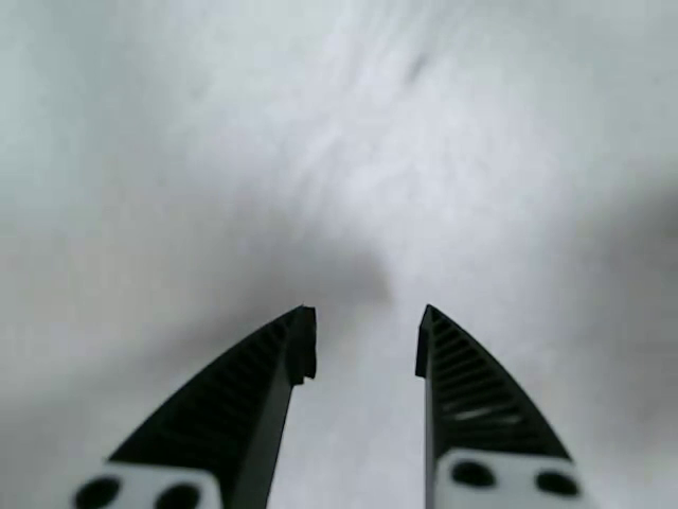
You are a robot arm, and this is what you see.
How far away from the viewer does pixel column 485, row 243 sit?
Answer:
It's 5.8 inches away.
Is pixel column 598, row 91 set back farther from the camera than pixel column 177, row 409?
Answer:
Yep.
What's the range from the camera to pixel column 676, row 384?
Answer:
Roughly 5.8 inches.
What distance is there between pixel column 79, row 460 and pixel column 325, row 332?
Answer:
3.0 inches or so.
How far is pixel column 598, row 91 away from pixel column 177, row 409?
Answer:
About 6.1 inches apart.
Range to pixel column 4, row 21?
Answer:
5.7 inches or so.
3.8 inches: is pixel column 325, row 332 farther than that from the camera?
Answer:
Yep.
